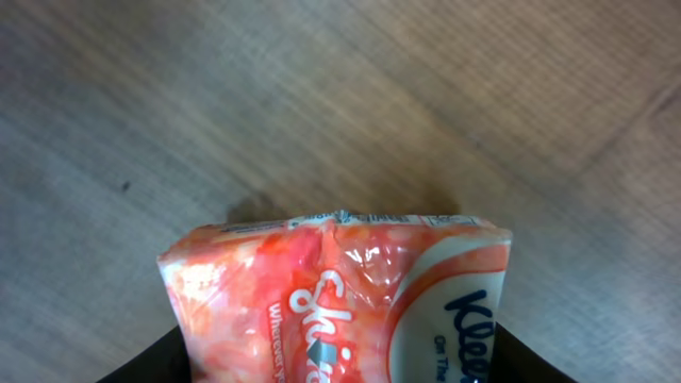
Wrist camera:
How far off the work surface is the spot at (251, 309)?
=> 1.3 inches
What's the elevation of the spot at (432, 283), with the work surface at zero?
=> 1.2 inches
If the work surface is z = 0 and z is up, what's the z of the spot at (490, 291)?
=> 1.2 inches
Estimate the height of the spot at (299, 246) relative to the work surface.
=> 1.2 inches
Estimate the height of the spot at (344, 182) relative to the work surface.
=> 0.0 inches
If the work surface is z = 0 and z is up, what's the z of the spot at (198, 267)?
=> 1.3 inches
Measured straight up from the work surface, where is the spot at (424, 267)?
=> 1.2 inches
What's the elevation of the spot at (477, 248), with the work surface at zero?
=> 1.2 inches
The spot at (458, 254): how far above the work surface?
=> 1.2 inches
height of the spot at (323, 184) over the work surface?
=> 0.0 inches
